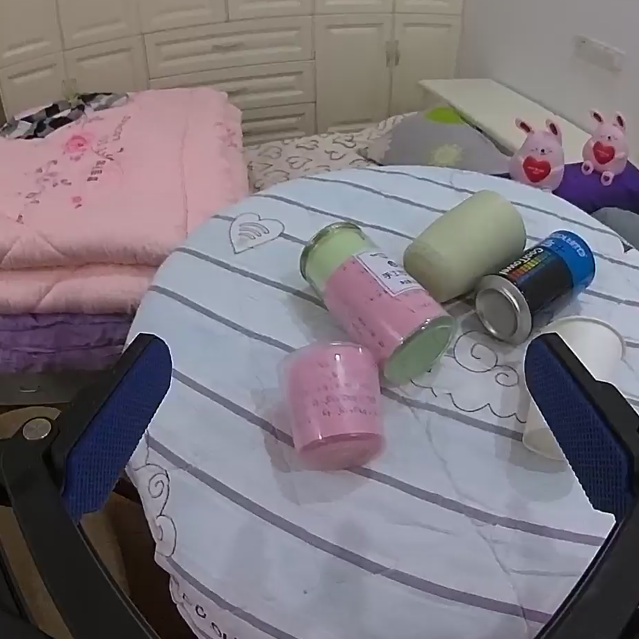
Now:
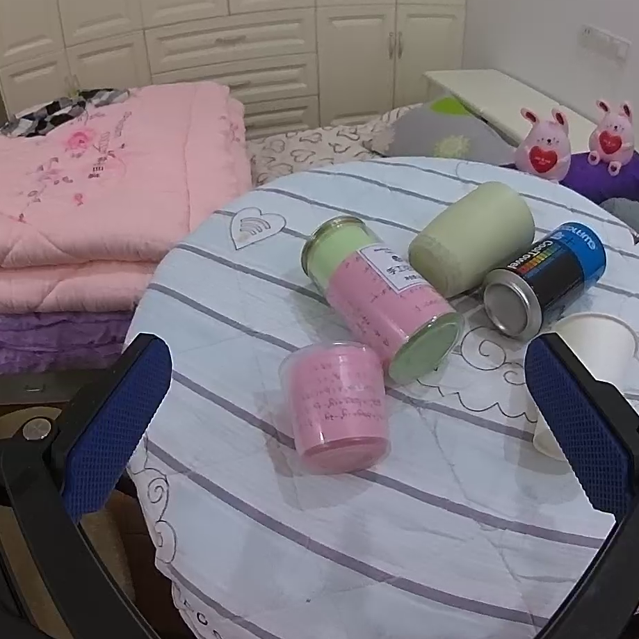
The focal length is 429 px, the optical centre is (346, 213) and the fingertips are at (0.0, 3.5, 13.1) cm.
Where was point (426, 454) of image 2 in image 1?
[419, 451]
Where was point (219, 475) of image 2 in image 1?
[219, 470]
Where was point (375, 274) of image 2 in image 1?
[371, 278]
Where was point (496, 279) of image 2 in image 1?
[488, 284]
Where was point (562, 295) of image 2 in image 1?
[552, 301]
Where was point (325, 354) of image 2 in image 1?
[322, 354]
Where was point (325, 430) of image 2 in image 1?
[323, 426]
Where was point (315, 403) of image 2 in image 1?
[313, 400]
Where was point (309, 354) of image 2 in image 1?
[307, 354]
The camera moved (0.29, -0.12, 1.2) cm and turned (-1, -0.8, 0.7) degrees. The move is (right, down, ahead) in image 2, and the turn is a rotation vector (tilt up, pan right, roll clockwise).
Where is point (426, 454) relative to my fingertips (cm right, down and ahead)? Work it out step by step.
In image 1: (419, 451)
Lens distortion: large, but it mostly cancels out here
Without the rotation = (419, 451) rotated by (1, 0.8, -0.7) degrees = (427, 441)
Parallax in y = 441 − 454 = -13 px
Pixels from centre = 441 − 213 = 228 px
Depth = (focal length × move down − pixels from centre × move ahead) / parallax = (429 × (-0.12) − 228 × 1.2) / (-13) = (-51.48 − 273.6) / (-13) = -325.08 / (-13) = 25.0 cm
Right of the camera ≈ 5.3 cm
Down from the camera ≈ 16.0 cm
Offset = (right, down, depth) − fingertips = (5.3, 16.0, 25.0) − (0.0, 3.5, 13.1) = (5.3, 12.5, 11.9) cm
Would the fingertips close on that exact spot? no
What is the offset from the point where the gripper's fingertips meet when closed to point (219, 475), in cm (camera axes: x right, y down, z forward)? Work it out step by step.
In image 1: (219, 470)
Lens distortion: large, but it mostly cancels out here
Without the rotation = (219, 470) rotated by (1, 0.8, -0.7) degrees = (230, 460)
Parallax in y = 460 − 475 = -15 px
Pixels from centre = 460 − 213 = 247 px
Depth = (focal length × move down − pixels from centre × move ahead) / parallax = (429 × (-0.12) − 247 × 1.2) / (-15) = (-51.48 − 296.4) / (-15) = -347.88 / (-15) = 23.2 cm
Right of the camera ≈ -8.2 cm
Down from the camera ≈ 17.0 cm
Offset = (right, down, depth) − fingertips = (-8.2, 17.0, 23.2) − (0.0, 3.5, 13.1) = (-8.2, 13.5, 10.1) cm
Would the fingertips close on that exact spot? no
